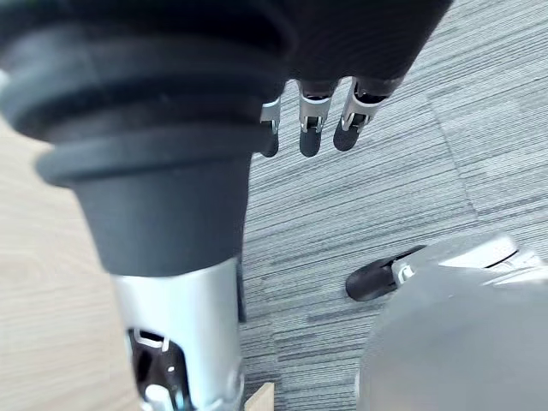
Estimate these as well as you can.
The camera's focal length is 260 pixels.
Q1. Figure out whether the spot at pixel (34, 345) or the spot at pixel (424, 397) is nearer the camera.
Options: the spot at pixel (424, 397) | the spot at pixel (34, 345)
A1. the spot at pixel (424, 397)

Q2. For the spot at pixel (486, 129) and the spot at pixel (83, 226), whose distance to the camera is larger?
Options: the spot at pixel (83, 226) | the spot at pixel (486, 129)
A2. the spot at pixel (486, 129)

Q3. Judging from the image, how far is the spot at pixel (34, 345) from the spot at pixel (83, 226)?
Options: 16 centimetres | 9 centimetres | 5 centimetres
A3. 16 centimetres

